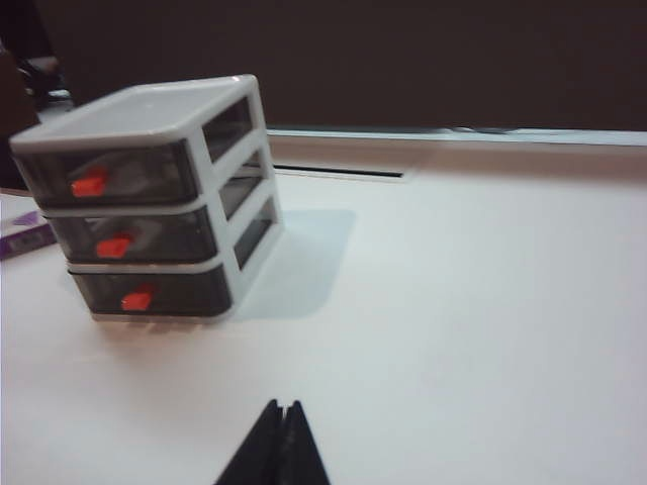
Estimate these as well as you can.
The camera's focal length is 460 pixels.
Of pixel x=481, y=196 and the drawer @ x=141, y=201, the one in front from the camera's view is the drawer @ x=141, y=201.
The estimated depth of pixel x=211, y=313 from the camera is 35.6 cm.
The camera is separated from pixel x=133, y=240 by 33.5 cm.
